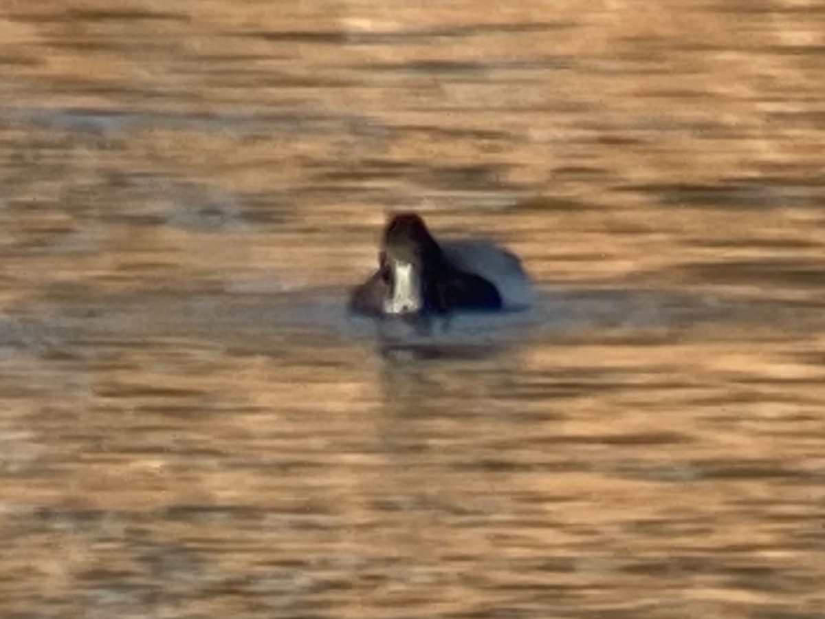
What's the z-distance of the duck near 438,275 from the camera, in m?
2.932 m
